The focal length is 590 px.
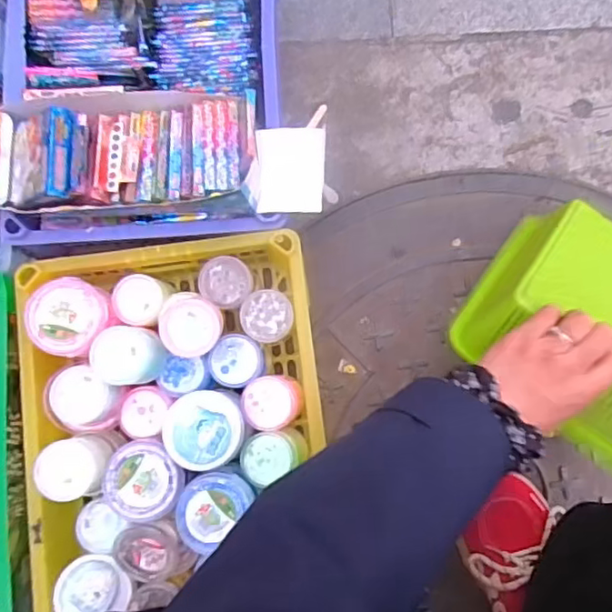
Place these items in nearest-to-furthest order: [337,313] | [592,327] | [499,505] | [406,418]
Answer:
1. [406,418]
2. [592,327]
3. [499,505]
4. [337,313]

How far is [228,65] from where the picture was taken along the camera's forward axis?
646 mm

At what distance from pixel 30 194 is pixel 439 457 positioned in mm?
446

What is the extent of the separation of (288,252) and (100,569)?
0.35 meters

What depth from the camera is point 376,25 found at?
2.436 feet

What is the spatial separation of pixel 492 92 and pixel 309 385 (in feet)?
1.42

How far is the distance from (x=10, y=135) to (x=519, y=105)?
1.874 feet

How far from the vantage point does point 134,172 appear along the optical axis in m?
0.56

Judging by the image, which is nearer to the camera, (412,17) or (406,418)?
(406,418)

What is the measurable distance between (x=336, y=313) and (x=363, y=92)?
28.1cm

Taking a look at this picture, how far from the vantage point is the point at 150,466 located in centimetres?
55.8

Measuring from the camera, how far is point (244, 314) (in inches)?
23.26

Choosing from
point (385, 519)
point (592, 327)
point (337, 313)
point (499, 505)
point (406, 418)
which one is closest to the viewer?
point (385, 519)

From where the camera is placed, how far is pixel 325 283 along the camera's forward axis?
2.253ft

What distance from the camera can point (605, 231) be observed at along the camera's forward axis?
592mm

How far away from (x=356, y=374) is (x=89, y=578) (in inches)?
13.15

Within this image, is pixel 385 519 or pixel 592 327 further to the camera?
pixel 592 327

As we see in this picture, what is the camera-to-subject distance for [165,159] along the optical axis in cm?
57.5

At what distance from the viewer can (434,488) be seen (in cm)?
34.1

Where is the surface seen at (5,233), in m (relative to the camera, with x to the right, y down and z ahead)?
(-0.309, -0.075, 0.628)

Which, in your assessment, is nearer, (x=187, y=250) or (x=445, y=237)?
(x=187, y=250)

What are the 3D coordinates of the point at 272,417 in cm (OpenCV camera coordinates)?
(-3.2, 11.0, 58.4)

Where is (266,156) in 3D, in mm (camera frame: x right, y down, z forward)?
(-39, -151, 602)
